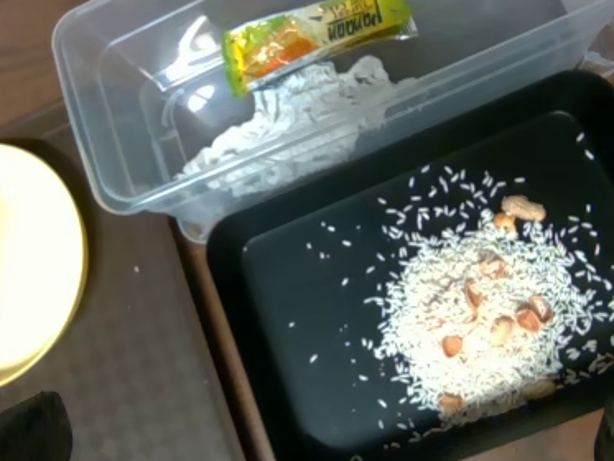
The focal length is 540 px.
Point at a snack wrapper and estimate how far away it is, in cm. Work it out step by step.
Location: (277, 43)
Edges: (227, 65), (405, 3)
Span in the image = sqrt((405 - 227)^2 + (65 - 3)^2) = 188 px
True span: about 13.2 cm
Depth = focal length * true span / span in the image = 540 * 13.2 / 188 = 37.9 cm
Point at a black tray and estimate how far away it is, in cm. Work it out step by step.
Location: (530, 134)
Edges: (413, 137), (524, 435)
Span in the image = sqrt((524 - 413)^2 + (435 - 137)^2) = 318 px
True span: about 20.0 cm
Depth = focal length * true span / span in the image = 540 * 20.0 / 318 = 34.0 cm
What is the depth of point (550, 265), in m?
0.343
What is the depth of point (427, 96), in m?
0.293
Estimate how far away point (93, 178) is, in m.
0.289
